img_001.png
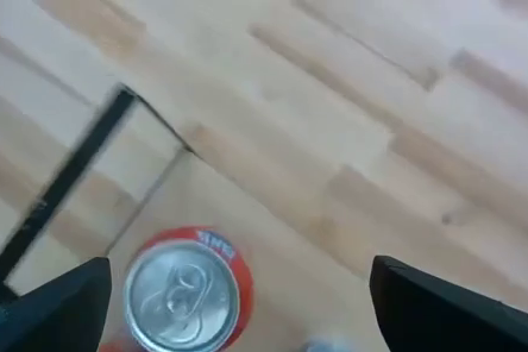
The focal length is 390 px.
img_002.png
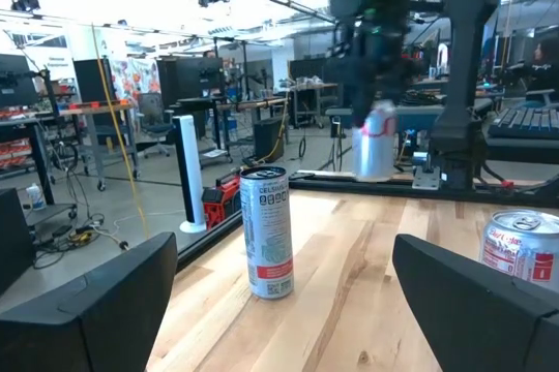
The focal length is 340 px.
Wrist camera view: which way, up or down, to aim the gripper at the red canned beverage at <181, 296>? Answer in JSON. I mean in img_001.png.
{"value": "down"}

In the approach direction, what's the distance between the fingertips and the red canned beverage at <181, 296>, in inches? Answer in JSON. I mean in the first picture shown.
{"value_in": 2.1}

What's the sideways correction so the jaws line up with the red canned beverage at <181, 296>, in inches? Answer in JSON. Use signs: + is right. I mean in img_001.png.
{"right_in": -0.9}

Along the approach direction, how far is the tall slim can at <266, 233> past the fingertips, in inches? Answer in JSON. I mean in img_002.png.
{"value_in": 9.9}

